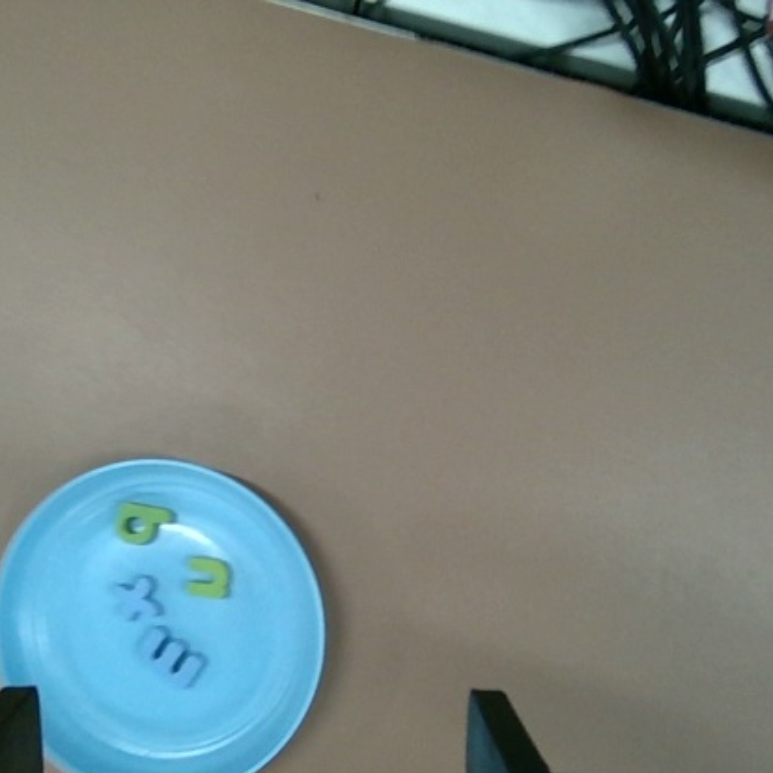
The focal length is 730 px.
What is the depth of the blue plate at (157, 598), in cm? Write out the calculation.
Physical span: about 19.9 cm
Opposite edges: (67, 484), (252, 771)
Span in pixels = sqrt((252 - 67)^2 + (771 - 484)^2) = 341 px
Distance = focal length * physical span / span in pixels = 730 * 19.9 / 341 = 42.6 cm
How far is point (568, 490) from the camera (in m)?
0.419
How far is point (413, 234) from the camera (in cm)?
42.6
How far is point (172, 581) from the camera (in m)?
0.436
